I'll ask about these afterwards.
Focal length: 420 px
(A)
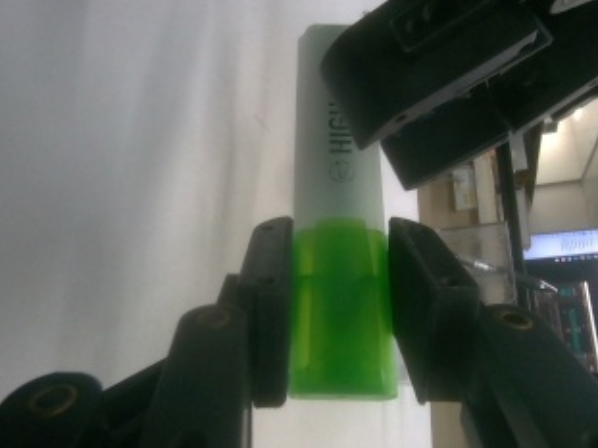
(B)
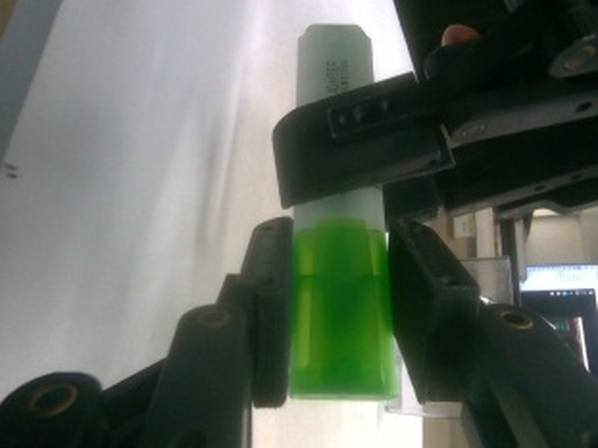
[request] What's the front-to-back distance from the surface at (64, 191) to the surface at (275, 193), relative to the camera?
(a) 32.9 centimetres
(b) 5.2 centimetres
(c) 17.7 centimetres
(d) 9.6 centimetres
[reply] (d)
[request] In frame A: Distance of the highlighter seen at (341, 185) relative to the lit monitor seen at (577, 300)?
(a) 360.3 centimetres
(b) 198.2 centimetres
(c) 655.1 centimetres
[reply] (b)
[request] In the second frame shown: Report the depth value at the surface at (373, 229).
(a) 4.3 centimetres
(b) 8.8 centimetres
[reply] (b)
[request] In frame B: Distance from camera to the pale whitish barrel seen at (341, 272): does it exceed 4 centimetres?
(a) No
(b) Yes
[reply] (b)
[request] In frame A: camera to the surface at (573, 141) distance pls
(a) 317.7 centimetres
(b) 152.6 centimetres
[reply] (a)
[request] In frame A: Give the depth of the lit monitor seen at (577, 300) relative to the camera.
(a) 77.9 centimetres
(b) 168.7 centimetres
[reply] (b)
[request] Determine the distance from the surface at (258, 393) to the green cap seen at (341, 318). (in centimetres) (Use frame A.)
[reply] 2.0 centimetres
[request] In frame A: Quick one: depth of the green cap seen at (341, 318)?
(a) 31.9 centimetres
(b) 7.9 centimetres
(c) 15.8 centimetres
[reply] (b)
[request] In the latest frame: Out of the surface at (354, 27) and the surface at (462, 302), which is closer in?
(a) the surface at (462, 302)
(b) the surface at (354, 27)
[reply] (a)
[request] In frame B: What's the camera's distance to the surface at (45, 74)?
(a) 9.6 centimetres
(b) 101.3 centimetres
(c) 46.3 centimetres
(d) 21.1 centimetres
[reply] (a)
